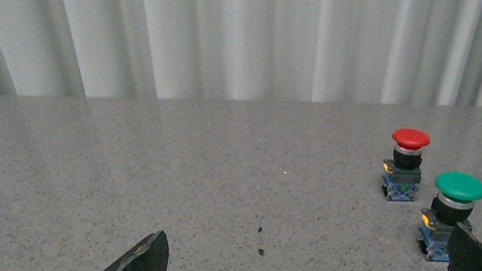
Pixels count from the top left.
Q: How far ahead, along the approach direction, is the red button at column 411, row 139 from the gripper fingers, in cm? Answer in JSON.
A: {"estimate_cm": 24.4}
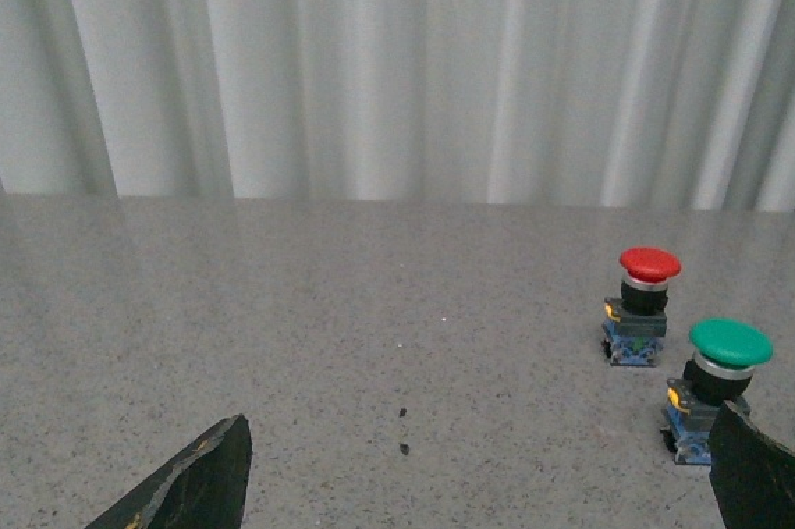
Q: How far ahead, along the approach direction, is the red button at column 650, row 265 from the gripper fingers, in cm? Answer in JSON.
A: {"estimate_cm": 24.5}
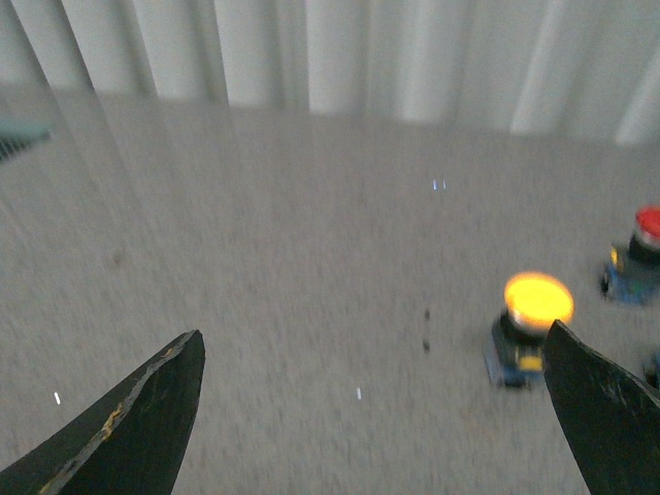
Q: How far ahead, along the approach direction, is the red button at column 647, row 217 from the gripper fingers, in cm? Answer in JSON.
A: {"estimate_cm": 19.8}
